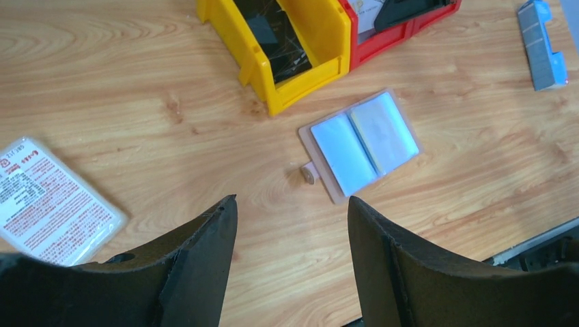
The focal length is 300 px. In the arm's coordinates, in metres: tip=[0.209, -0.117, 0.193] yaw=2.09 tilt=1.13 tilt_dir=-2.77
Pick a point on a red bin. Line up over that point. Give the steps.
Red bin: pixel (415, 26)
Spot straight below the gripper: (240, 216)
Gap right in the image: about 0.217 m
Gap up in the image: about 0.259 m
Image right, in the arm's axes = (cos(yaw), sin(yaw)) = (cos(2.09), sin(2.09)) = (-0.496, 0.868)
Image up, in the arm's axes = (-sin(yaw), cos(yaw)) = (-0.868, -0.496)
Move = gap right * image right + gap up * image up = 0.217 * (-0.496, 0.868) + 0.259 * (-0.868, -0.496) = (-0.332, 0.060) m
Target = tip + move = (0.209, -0.117) + (-0.332, 0.060) = (-0.123, -0.057) m
Length of the move = sqrt((-0.332)^2 + 0.060^2) = 0.337 m
Lined up already (within 0.02 m)? 0.337 >= 0.02, so no
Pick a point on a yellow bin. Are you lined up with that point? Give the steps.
Yellow bin: pixel (318, 16)
Spot straight below the gripper: (240, 216)
Gap right in the image: about 0.070 m
Gap up in the image: about 0.228 m
Image right, in the arm's axes = (cos(yaw), sin(yaw)) = (cos(2.09), sin(2.09)) = (-0.496, 0.868)
Image up, in the arm's axes = (-sin(yaw), cos(yaw)) = (-0.868, -0.496)
Move = gap right * image right + gap up * image up = 0.070 * (-0.496, 0.868) + 0.228 * (-0.868, -0.496) = (-0.233, -0.052) m
Target = tip + move = (0.209, -0.117) + (-0.233, -0.052) = (-0.024, -0.169) m
Length of the move = sqrt((-0.233)^2 + (-0.052)^2) = 0.239 m
Lined up (within 0.02 m)? 0.239 >= 0.02, so no
